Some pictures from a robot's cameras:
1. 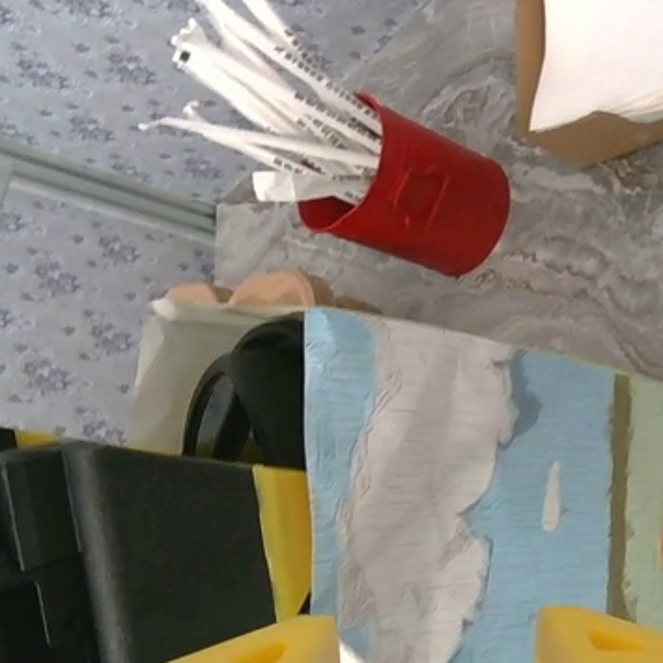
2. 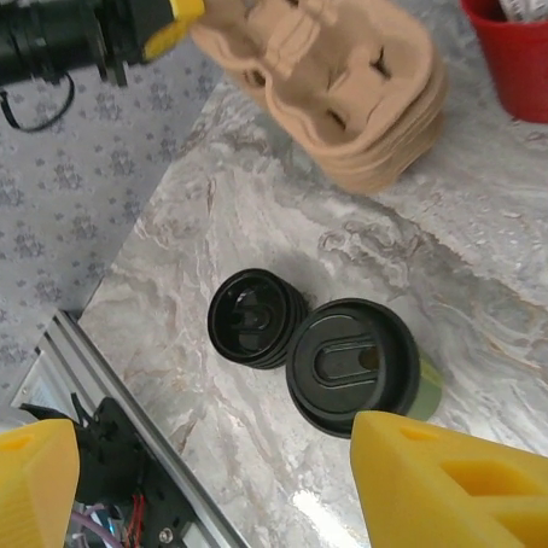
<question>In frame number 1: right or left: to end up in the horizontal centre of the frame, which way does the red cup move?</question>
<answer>left</answer>
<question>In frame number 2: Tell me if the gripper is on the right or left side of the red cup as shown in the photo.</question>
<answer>left</answer>
